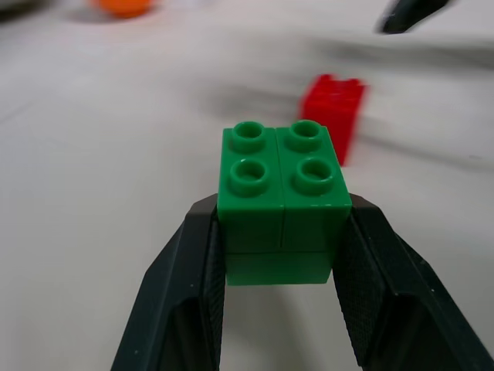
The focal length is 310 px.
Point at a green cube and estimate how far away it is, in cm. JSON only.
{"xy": [278, 192], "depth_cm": 7.6}
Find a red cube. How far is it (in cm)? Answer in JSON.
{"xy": [332, 107], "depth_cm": 16.2}
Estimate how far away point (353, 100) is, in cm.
16.6
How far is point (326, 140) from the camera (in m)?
0.09
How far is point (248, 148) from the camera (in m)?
0.09
